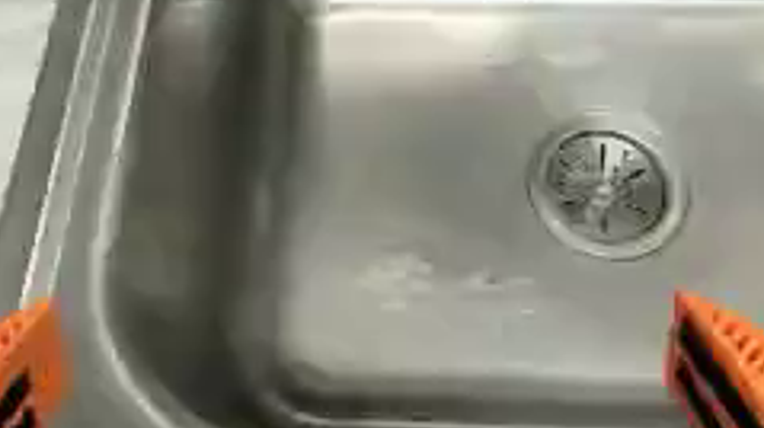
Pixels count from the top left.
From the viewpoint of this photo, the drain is 53 cm away.
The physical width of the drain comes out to 11 cm.
